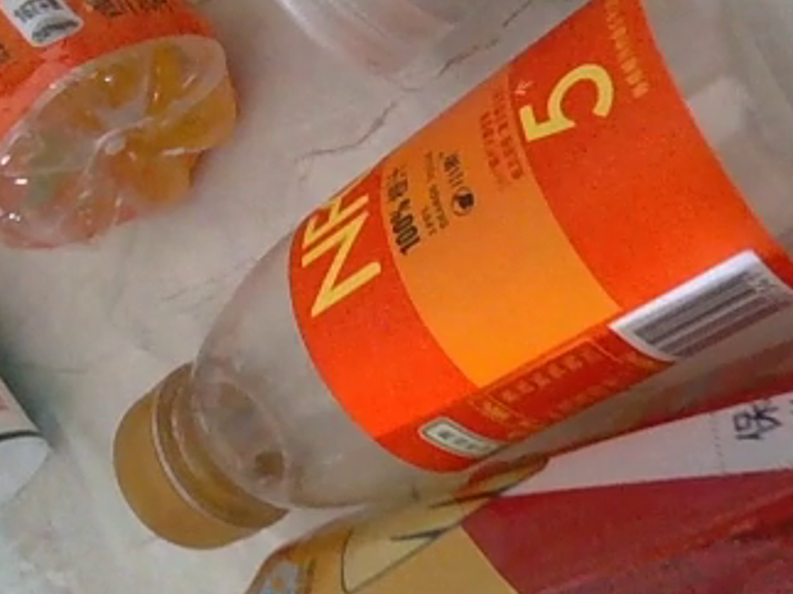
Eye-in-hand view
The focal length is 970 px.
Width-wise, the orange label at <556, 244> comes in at 5 centimeters.
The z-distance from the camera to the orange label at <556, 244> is 14 centimeters.
